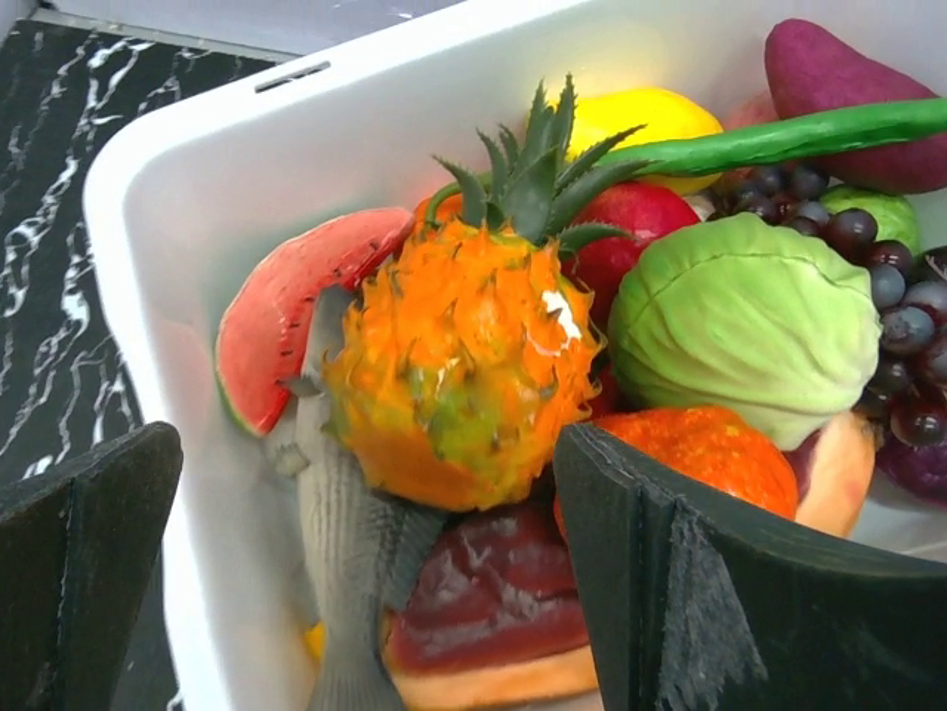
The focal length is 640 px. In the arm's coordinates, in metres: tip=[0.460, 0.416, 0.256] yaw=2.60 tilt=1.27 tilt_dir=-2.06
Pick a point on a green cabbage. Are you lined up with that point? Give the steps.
Green cabbage: at (742, 317)
Where the gripper would land, going straight down: (419, 521)
Error right in the picture ≈ 0.122 m
Error up in the picture ≈ 0.059 m
Picture right, in the arm's axes = (cos(yaw), sin(yaw)) = (cos(2.60), sin(2.60)) = (-0.857, 0.516)
Picture up, in the arm's axes = (-sin(yaw), cos(yaw)) = (-0.516, -0.857)
Move = error right × picture right + error up × picture up = 0.122 × (-0.857, 0.516) + 0.059 × (-0.516, -0.857) = (-0.135, 0.012) m
Goal = tip + move = (0.460, 0.416) + (-0.135, 0.012) = (0.325, 0.428) m
Length of the move = √((-0.135)² + 0.012²) = 0.136 m
Lined up (within 0.02 m)? 0.136 ≥ 0.02, so no
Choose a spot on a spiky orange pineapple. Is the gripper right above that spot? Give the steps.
Spiky orange pineapple: at (460, 363)
Where the gripper would land, going straight down: (419, 521)
Error right in the picture ≈ 0.022 m
Error up in the picture ≈ 0.035 m
Picture right, in the arm's axes = (cos(yaw), sin(yaw)) = (cos(2.60), sin(2.60)) = (-0.857, 0.516)
Picture up, in the arm's axes = (-sin(yaw), cos(yaw)) = (-0.516, -0.857)
Move = error right × picture right + error up × picture up = 0.022 × (-0.857, 0.516) + 0.035 × (-0.516, -0.857) = (-0.037, -0.019) m
Goal = tip + move = (0.460, 0.416) + (-0.037, -0.019) = (0.423, 0.397) m
Length of the move = √((-0.037)² + (-0.019)²) = 0.042 m
Lined up (within 0.02 m)? 0.042 ≥ 0.02, so no
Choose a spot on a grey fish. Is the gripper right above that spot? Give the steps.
Grey fish: at (349, 563)
Where the gripper would land, going straight down: (419, 521)
Error right in the picture ≈ -0.029 m
Error up in the picture ≈ -0.018 m
Picture right, in the arm's axes = (cos(yaw), sin(yaw)) = (cos(2.60), sin(2.60)) = (-0.857, 0.516)
Picture up, in the arm's axes = (-sin(yaw), cos(yaw)) = (-0.516, -0.857)
Move = error right × picture right + error up × picture up = -0.029 × (-0.857, 0.516) + (-0.018) × (-0.516, -0.857) = (0.034, 0.000) m
Goal = tip + move = (0.460, 0.416) + (0.034, 0.000) = (0.494, 0.416) m
Length of the move = √(0.034² + 0.000²) = 0.034 m
Lined up (within 0.02 m)? 0.034 ≥ 0.02, so no
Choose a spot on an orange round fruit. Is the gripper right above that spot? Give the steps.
Orange round fruit: at (696, 452)
Where the gripper would land, going straight down: (419, 521)
Error right in the picture ≈ 0.097 m
Error up in the picture ≈ 0.011 m
Picture right, in the arm's axes = (cos(yaw), sin(yaw)) = (cos(2.60), sin(2.60)) = (-0.857, 0.516)
Picture up, in the arm's axes = (-sin(yaw), cos(yaw)) = (-0.516, -0.857)
Move = error right × picture right + error up × picture up = 0.097 × (-0.857, 0.516) + 0.011 × (-0.516, -0.857) = (-0.089, 0.041) m
Goal = tip + move = (0.460, 0.416) + (-0.089, 0.041) = (0.371, 0.457) m
Length of the move = √((-0.089)² + 0.041²) = 0.098 m
Lined up (within 0.02 m)? 0.098 ≥ 0.02, so no
